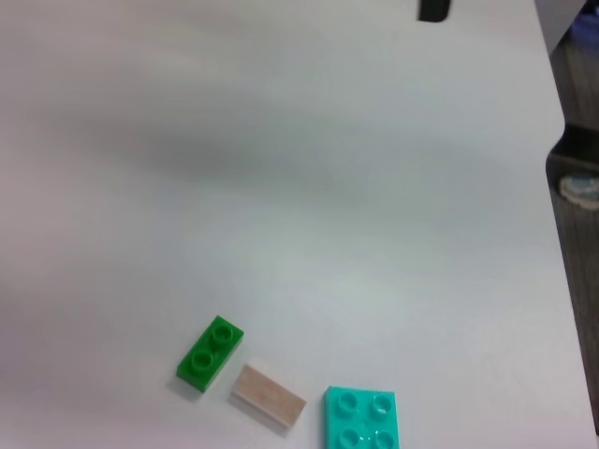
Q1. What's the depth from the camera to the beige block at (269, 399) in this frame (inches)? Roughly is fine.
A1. 10

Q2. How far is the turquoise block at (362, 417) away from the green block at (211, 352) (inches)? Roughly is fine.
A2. 3

